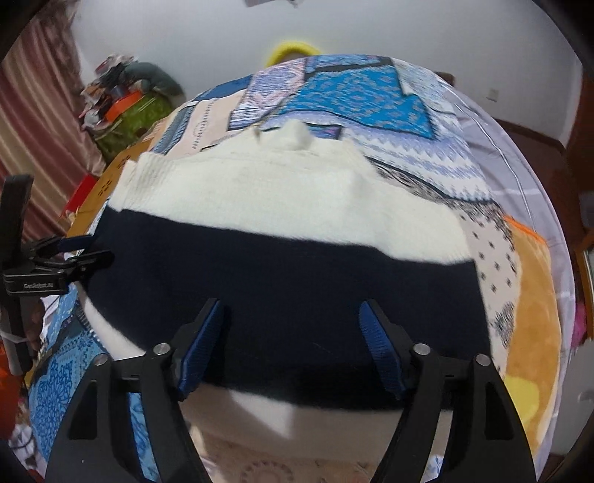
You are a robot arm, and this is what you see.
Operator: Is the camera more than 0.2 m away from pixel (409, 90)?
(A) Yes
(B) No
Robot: A
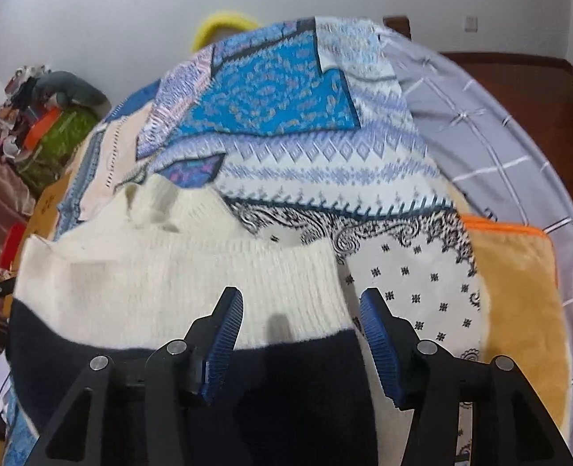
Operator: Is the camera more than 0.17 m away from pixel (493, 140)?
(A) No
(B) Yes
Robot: B
